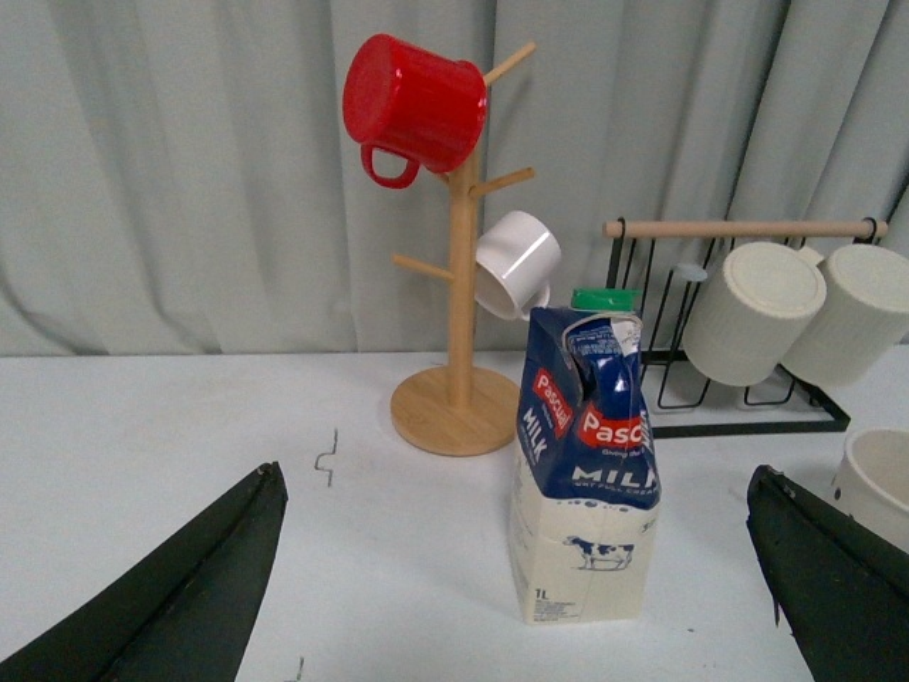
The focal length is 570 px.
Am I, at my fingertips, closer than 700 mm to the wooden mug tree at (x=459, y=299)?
Yes

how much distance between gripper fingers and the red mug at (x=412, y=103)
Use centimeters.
28.7 cm

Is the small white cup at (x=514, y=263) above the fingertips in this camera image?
Yes

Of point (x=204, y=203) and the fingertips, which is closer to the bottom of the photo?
The fingertips

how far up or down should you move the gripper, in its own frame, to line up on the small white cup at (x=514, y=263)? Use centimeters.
9.8 cm down

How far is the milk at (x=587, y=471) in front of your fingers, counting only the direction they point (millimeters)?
128 mm

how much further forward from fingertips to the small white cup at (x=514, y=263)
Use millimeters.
348 mm

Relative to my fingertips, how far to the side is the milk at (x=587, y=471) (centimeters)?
5.5 cm right

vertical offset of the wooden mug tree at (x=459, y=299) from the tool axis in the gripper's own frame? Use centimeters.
12.2 cm down

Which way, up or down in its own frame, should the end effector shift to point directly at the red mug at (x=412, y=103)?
Up

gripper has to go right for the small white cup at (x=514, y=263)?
Yes

